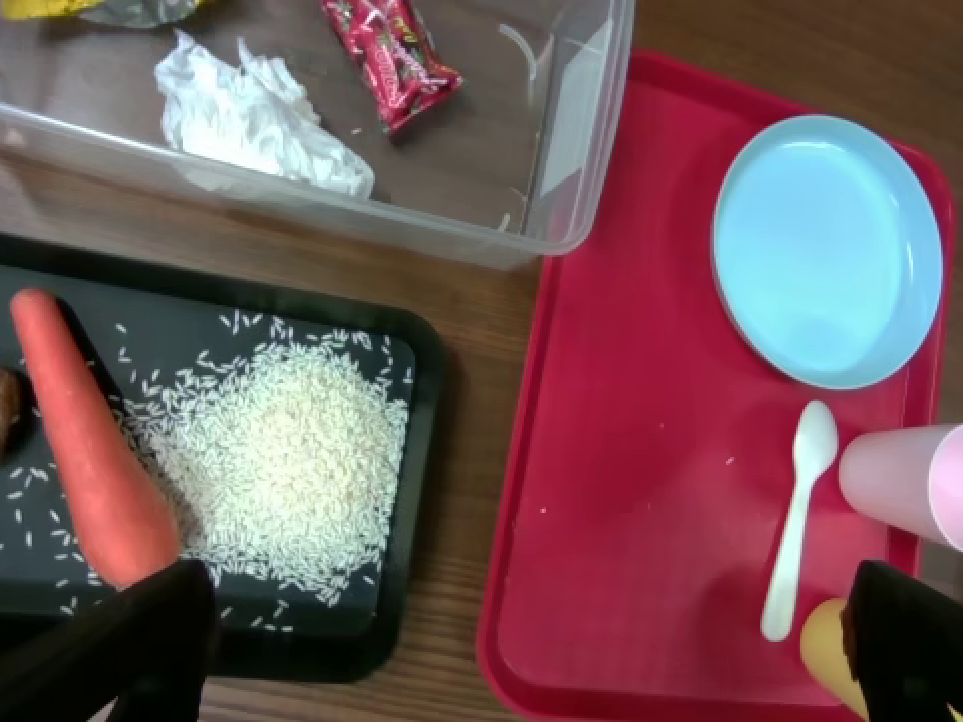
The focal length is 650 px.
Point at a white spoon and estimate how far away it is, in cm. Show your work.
Pixel: (819, 434)
Endpoints: (767, 637), (825, 406)
Size in pixels = √((825 − 767)² + (637 − 406)²) = 238 px
Physical size ≈ 15.7 cm
Distance from the camera = focal length × physical size ÷ size in pixels = 650 × 15.7 ÷ 238 = 42.9 cm
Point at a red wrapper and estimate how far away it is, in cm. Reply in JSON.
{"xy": [382, 31], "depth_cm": 35.0}
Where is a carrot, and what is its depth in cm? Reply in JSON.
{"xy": [123, 520], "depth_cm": 29.3}
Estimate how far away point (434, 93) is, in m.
0.359
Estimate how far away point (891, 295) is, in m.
0.461
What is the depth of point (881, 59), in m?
0.486
